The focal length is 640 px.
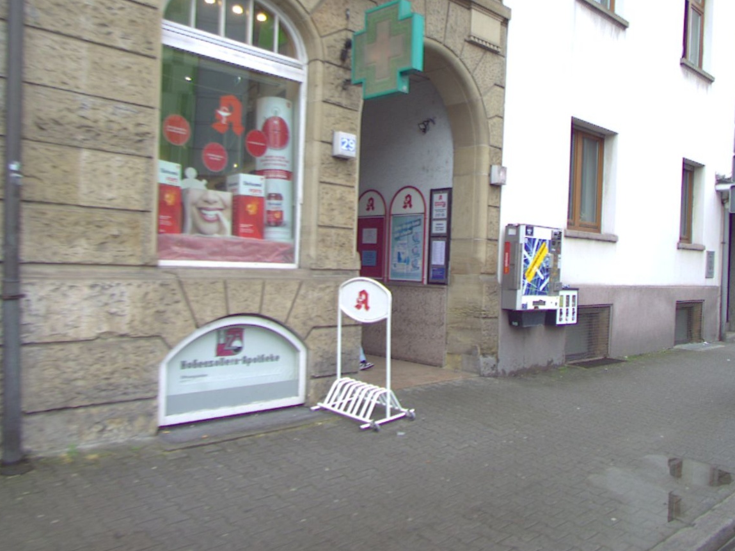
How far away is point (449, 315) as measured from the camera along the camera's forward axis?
8166mm

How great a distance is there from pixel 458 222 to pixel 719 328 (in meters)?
8.21

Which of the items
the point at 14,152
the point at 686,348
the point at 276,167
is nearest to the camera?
the point at 14,152

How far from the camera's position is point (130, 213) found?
478 cm

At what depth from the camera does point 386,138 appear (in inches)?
356

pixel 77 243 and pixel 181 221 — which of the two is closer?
pixel 77 243

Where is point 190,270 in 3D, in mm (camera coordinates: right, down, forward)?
(-1434, -41, 5140)

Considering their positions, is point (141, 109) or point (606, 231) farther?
point (606, 231)

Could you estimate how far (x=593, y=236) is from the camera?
377 inches

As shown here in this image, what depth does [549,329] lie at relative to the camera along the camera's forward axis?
8728mm

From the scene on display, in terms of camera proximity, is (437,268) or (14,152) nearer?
(14,152)

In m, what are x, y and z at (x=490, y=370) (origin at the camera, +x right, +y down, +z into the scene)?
(1.53, 1.13, 7.87)

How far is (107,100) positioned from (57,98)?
0.37m

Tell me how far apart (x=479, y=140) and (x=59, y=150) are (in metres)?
4.97

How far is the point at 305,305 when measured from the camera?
19.2ft

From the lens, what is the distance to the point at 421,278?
8.50 m

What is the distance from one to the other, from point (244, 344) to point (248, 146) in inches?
67.4

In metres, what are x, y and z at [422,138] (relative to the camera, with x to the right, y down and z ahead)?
(0.75, -1.78, 8.56)

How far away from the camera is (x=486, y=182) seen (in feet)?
25.6

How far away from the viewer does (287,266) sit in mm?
6038

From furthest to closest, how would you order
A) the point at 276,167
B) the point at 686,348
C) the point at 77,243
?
the point at 686,348 → the point at 276,167 → the point at 77,243

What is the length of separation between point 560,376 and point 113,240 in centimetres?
577

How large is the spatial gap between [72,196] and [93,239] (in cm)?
32
